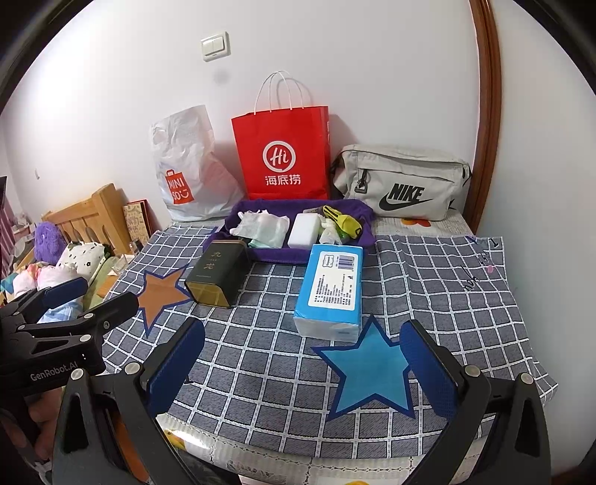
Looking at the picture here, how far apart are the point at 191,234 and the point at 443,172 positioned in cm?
69.4

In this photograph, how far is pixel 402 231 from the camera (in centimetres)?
51.9

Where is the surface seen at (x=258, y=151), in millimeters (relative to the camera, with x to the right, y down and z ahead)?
(-112, -262, 540)

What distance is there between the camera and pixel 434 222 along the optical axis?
55.1 centimetres

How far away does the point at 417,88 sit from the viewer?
1.507 ft

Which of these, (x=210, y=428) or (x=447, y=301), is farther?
(x=447, y=301)

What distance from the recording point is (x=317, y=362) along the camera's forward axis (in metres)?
0.297

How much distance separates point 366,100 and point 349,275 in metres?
0.497

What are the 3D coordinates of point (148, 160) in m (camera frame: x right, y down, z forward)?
(-0.610, -0.368, 0.705)

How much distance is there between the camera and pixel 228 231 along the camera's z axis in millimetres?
533

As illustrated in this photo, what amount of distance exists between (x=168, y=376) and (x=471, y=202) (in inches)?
33.43

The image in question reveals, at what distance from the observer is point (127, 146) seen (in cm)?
66.4

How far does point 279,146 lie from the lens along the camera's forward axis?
524 mm

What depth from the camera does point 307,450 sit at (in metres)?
0.198

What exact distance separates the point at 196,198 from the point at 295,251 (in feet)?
1.086

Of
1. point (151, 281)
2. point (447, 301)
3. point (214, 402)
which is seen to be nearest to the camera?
point (214, 402)

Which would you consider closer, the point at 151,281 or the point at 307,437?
the point at 307,437
